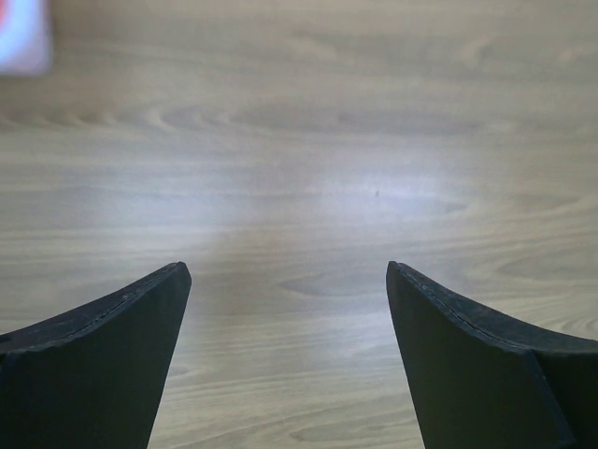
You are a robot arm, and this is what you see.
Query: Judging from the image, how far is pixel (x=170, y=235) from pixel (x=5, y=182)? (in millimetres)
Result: Around 129 millimetres.
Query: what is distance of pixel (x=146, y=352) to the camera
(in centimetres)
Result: Pixel (x=146, y=352) sits about 11.1 centimetres away.
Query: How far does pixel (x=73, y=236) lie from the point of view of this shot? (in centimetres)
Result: Roughly 29.0 centimetres from the viewpoint.
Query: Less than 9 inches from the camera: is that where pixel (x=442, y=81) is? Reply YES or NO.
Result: NO.
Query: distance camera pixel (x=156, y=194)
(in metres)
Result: Its depth is about 0.301 metres.
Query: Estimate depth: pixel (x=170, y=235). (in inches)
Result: Depth: 12.0 inches.
